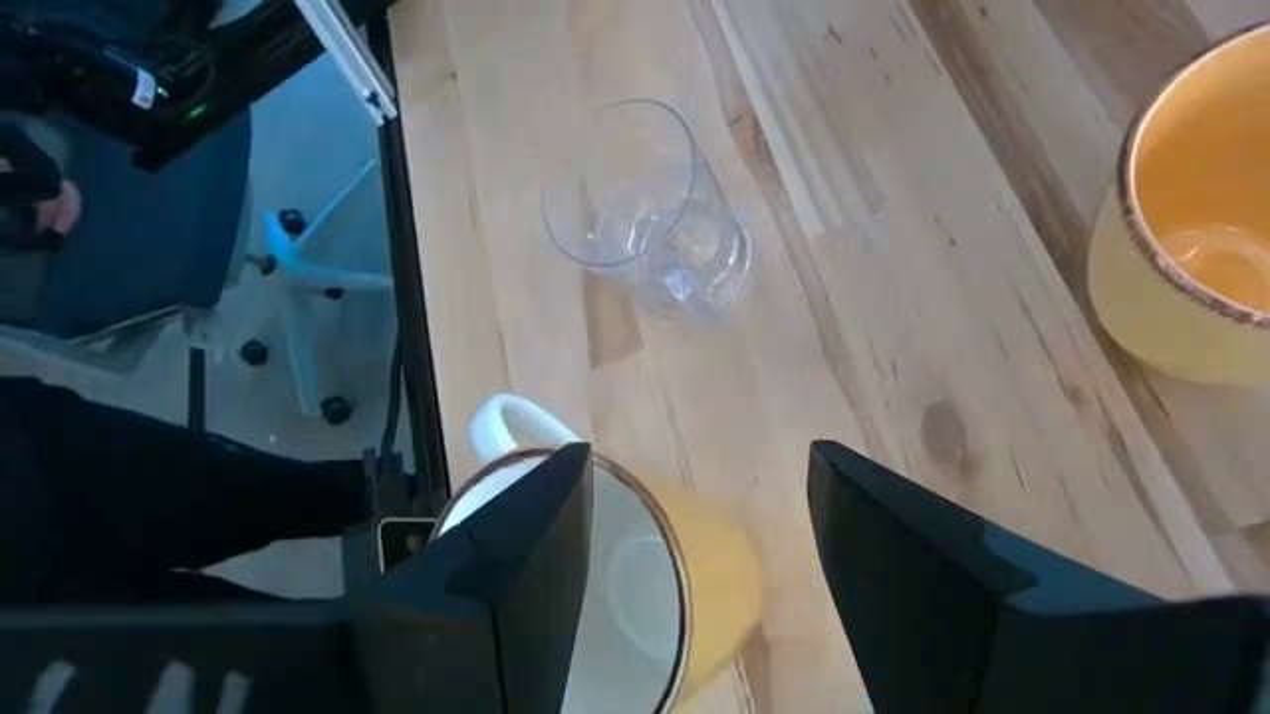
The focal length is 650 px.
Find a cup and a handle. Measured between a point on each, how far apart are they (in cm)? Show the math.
Cup: at (637, 211), depth ~ 35.2 cm
Handle: at (508, 409), depth ~ 23.8 cm
Offset in the image plane ~ 10.9 cm
Depth offset = 35.2 - 23.8 = 11.4 cm
Straight-line distance = sqrt(offset in the image plane**2 + depth offset**2) = sqrt(10.9**2 + 11.4**2) = 15.8 cm
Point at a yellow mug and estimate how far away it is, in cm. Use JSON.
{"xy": [1175, 207], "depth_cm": 22.5}
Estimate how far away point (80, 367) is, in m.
1.210
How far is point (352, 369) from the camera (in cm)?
159.9
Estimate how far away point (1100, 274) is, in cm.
21.0
